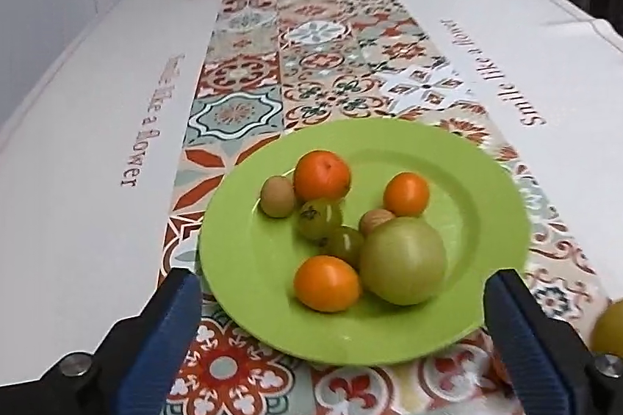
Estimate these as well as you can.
If a label said the smaller tangerine at pixel x=325, y=282 is longer than the green plate at pixel x=251, y=255, would the label be inaccurate?
Answer: yes
Which would be more likely to stick out past the edges of a small coaster if placed on it, the green plate at pixel x=251, y=255 or the smaller tangerine at pixel x=325, y=282?
Answer: the green plate
